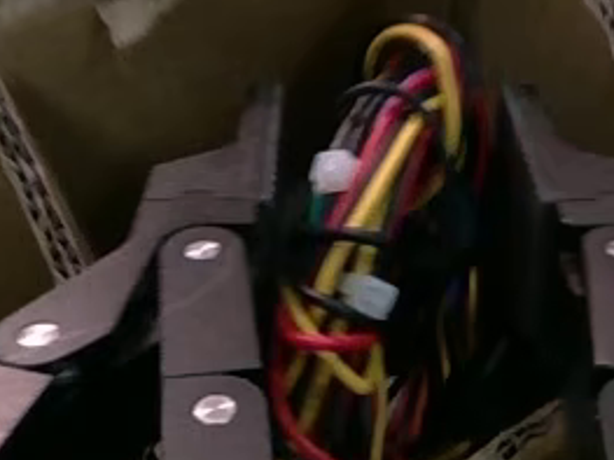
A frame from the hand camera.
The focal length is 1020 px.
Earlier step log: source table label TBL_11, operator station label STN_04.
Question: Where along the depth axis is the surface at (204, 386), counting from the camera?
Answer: 0.099 metres.

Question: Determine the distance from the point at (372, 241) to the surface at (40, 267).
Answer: 0.107 metres.

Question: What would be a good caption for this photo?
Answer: A robot gripper reaches into cardboard packaging around a bundle of colourful wires.

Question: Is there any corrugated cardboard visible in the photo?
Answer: Yes, corrugated cardboard edges can be seen.

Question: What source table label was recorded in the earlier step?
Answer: The source table label recorded was TBL_11.

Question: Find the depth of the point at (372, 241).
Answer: 0.147 metres.

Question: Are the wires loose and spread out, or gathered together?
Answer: Gathered in a bundle

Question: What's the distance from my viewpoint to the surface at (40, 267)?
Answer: 0.229 metres.

